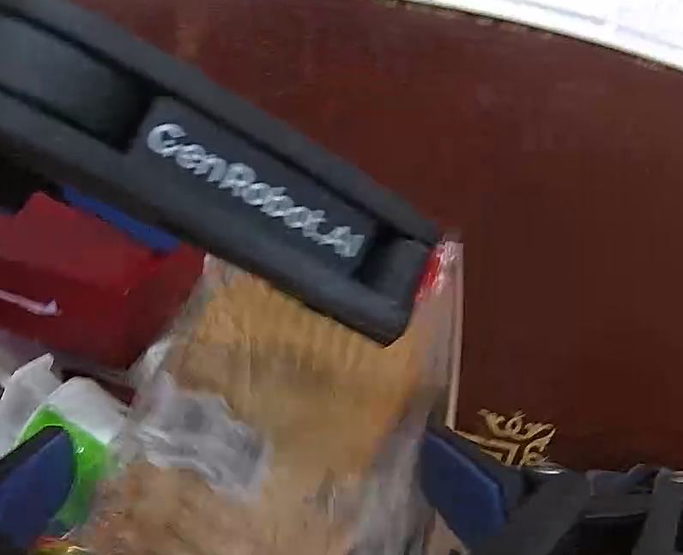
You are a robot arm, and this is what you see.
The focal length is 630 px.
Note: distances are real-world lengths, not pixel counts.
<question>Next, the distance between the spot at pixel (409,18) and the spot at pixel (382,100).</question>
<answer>around 44 mm</answer>
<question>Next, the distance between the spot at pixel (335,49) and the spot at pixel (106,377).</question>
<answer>around 193 mm</answer>
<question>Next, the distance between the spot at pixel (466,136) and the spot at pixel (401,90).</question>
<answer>around 39 mm</answer>
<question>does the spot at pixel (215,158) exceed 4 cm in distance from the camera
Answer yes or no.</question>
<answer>yes</answer>
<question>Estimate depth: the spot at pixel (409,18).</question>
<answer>around 295 mm</answer>
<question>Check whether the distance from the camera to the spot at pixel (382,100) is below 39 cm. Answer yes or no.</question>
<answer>yes</answer>
